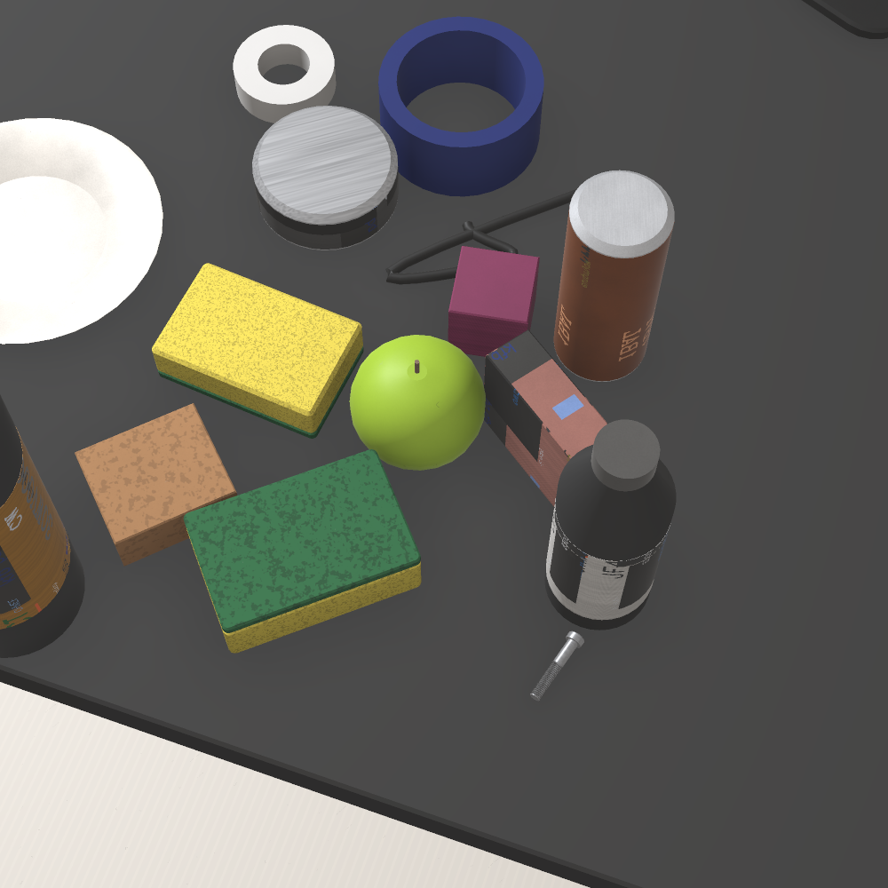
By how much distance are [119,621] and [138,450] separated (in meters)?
0.091

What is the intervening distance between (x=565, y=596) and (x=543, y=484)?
2.89 inches

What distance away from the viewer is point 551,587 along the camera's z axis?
868mm

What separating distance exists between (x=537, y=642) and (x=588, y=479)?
13.6 cm

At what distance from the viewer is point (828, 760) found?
0.843m

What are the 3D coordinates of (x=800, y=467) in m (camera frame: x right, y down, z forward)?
(0.196, 0.013, 0.919)

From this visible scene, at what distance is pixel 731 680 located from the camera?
33.94 inches

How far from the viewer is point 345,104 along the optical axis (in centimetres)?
103.2

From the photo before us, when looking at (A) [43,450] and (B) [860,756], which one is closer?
(B) [860,756]

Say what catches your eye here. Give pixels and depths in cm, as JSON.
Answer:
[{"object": "bottle", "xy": [609, 527], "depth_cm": 77.3}]

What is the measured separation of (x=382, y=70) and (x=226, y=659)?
1.182ft

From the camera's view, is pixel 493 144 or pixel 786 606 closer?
pixel 786 606

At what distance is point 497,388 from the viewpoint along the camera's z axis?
0.881 meters

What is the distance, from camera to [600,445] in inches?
29.57

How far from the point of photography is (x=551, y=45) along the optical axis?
1.054 m

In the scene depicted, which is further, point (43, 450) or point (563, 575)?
point (43, 450)

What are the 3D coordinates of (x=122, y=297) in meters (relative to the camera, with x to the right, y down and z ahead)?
(-0.183, -0.084, 0.949)

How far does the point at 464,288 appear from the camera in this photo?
0.919 meters
